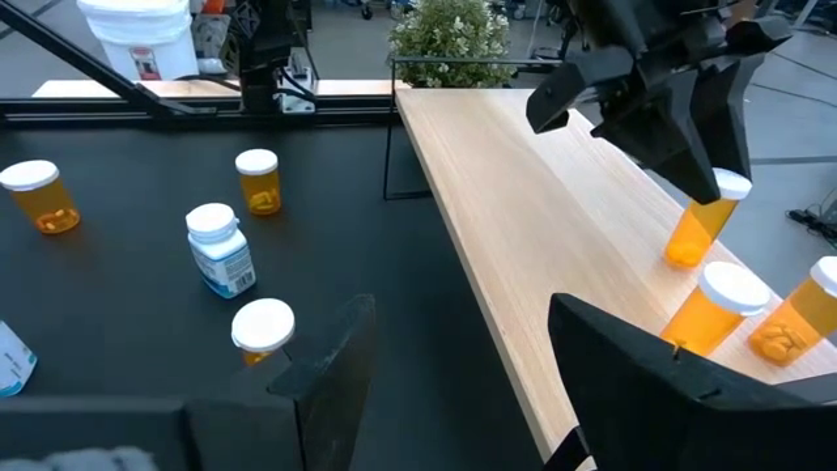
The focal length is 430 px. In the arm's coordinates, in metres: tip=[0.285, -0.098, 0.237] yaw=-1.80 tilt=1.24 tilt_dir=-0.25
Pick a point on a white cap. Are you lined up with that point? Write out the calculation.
White cap: pixel (263, 321)
Where the gripper would land, going straight down: below the picture
Offset right in the picture ≈ -0.113 m
Offset up in the picture ≈ 0.130 m
Picture right, in the arm's axes = (cos(yaw), sin(yaw)) = (cos(-1.80), sin(-1.80)) = (-0.227, -0.974)
Picture up, in the arm's axes = (-sin(yaw), cos(yaw)) = (0.974, -0.227)
Move = offset right × picture right + offset up × picture up = -0.113 × (-0.227, -0.974) + 0.130 × (0.974, -0.227) = (0.152, 0.081) m
Target = tip + move = (0.285, -0.098) + (0.152, 0.081) = (0.437, -0.017) m
Length of the move = √(0.152² + 0.081²) = 0.172 m
Lined up (within 0.02 m)? 0.172 ≥ 0.02, so no
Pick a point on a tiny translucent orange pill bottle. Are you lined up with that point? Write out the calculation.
Tiny translucent orange pill bottle: pixel (704, 217)
Where the gripper would land, going straight down: below the picture
Offset right in the picture ≈ 0.166 m
Offset up in the picture ≈ 0.133 m
Picture right, in the arm's axes = (cos(yaw), sin(yaw)) = (cos(-1.80), sin(-1.80)) = (-0.227, -0.974)
Picture up, in the arm's axes = (-sin(yaw), cos(yaw)) = (0.974, -0.227)
Move = offset right × picture right + offset up × picture up = 0.166 × (-0.227, -0.974) + 0.133 × (0.974, -0.227) = (0.092, -0.192) m
Target = tip + move = (0.285, -0.098) + (0.092, -0.192) = (0.377, -0.290) m
Length of the move = √(0.092² + (-0.192)²) = 0.213 m
Lined up (within 0.02 m)? 0.213 ≥ 0.02, so no
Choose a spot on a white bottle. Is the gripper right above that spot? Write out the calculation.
White bottle: pixel (216, 237)
Where the gripper would land, going straight down: below the picture
Offset right in the picture ≈ -0.178 m
Offset up in the picture ≈ 0.212 m
Picture right, in the arm's axes = (cos(yaw), sin(yaw)) = (cos(-1.80), sin(-1.80)) = (-0.227, -0.974)
Picture up, in the arm's axes = (-sin(yaw), cos(yaw)) = (0.974, -0.227)
Move = offset right × picture right + offset up × picture up = -0.178 × (-0.227, -0.974) + 0.212 × (0.974, -0.227) = (0.247, 0.125) m
Target = tip + move = (0.285, -0.098) + (0.247, 0.125) = (0.532, 0.027) m
Length of the move = √(0.247² + 0.125²) = 0.277 m
Lined up (within 0.02 m)? 0.277 ≥ 0.02, so no
